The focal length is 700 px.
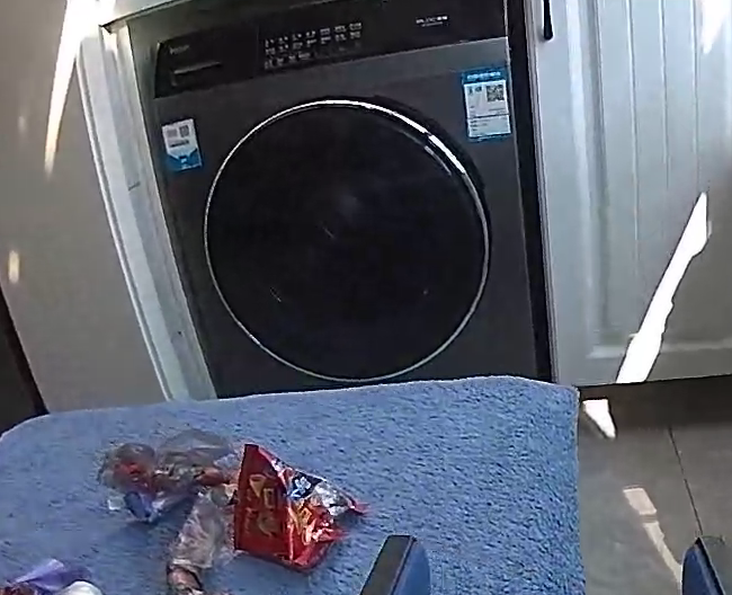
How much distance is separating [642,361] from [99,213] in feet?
3.248

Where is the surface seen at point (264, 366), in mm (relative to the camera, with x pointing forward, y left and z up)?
(1256, 188, -121)

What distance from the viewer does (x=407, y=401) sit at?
0.583 m

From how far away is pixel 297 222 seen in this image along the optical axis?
44.31 inches

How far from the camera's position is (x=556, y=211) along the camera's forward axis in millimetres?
1079

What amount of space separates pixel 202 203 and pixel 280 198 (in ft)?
0.496

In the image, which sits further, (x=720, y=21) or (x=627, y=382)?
(x=627, y=382)

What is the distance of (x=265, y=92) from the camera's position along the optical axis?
106.1 cm

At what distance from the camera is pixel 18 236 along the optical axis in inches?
46.71

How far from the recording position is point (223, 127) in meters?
1.098

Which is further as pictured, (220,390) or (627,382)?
(220,390)

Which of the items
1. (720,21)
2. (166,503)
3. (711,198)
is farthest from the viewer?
(711,198)

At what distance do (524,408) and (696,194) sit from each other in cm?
67.9

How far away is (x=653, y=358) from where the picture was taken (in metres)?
1.154

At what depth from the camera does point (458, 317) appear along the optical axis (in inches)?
44.50

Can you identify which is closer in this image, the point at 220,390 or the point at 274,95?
the point at 274,95

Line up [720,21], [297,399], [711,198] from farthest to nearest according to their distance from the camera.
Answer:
[711,198] → [720,21] → [297,399]

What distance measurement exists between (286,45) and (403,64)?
18.9 centimetres

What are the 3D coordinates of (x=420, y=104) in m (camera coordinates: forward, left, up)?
(1.019, -0.072, 0.290)

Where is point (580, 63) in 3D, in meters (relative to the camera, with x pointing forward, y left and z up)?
(0.980, -0.307, 0.363)

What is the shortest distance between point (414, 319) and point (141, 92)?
0.626 m

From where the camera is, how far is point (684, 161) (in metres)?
1.003

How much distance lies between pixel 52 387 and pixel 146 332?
290 mm
